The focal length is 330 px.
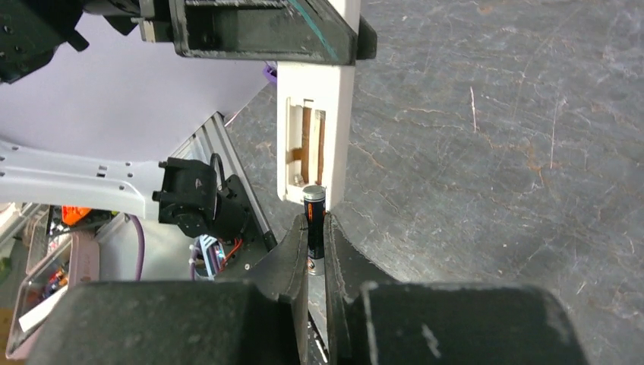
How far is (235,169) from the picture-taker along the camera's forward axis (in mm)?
600

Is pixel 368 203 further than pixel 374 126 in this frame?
No

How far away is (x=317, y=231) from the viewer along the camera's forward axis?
0.136 m

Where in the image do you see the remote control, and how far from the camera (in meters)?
(339, 129), 0.165 meters

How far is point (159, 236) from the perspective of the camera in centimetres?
63.9

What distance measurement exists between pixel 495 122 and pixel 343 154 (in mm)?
287

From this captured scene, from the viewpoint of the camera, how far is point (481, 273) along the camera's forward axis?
0.321 meters

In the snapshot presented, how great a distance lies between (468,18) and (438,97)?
13.8 centimetres

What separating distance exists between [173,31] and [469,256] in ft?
1.052

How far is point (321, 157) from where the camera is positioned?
0.578 feet

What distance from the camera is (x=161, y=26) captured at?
15.4cm

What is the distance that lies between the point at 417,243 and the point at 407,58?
287 mm

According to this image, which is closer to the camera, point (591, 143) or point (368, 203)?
point (591, 143)

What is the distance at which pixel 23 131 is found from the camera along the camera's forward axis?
588mm

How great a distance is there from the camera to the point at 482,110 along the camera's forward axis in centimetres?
39.5

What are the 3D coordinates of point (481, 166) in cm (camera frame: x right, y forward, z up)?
(18.1, 36.6, 1.8)

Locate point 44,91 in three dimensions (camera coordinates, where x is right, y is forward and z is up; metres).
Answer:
(-0.478, 0.563, 0.158)
